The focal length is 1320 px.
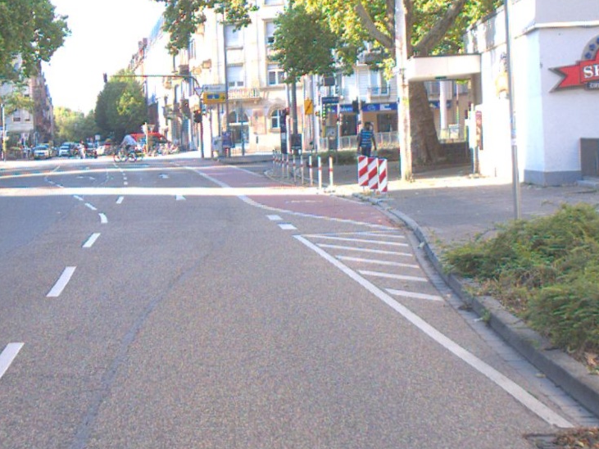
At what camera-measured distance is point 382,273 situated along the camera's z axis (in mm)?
15367

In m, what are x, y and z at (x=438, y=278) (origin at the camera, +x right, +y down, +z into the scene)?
(1.53, 0.57, 14.86)

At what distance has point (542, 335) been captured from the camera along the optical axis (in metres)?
9.92

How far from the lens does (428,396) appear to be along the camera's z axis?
8211 millimetres

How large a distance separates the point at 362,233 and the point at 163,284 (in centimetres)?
789

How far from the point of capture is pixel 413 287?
14.0 meters

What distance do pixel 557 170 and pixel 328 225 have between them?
30.2ft

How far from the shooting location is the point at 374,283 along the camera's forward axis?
1439cm

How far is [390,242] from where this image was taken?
19.7 meters

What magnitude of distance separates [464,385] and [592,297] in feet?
4.00

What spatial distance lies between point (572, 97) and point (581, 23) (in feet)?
5.33

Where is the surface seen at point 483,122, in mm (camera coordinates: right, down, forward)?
(5525, -2950, 40283)

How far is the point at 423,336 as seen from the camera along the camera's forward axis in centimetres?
1053

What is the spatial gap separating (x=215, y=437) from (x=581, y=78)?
2529 centimetres

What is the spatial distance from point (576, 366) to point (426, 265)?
26.4 ft

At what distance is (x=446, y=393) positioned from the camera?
8238mm

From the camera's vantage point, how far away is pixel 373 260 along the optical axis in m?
17.1

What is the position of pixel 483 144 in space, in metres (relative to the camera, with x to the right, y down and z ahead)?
(5.52, -2.30, 40.32)
